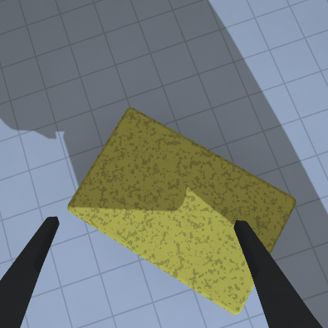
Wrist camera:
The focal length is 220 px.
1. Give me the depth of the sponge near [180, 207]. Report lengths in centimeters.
11.8 cm.
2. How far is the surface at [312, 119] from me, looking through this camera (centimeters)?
16.6 cm.
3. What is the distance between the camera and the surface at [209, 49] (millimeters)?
168 mm.
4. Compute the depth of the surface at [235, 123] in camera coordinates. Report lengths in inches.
6.4 in.
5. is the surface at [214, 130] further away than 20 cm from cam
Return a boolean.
False
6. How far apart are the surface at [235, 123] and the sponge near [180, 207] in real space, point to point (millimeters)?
78 mm.
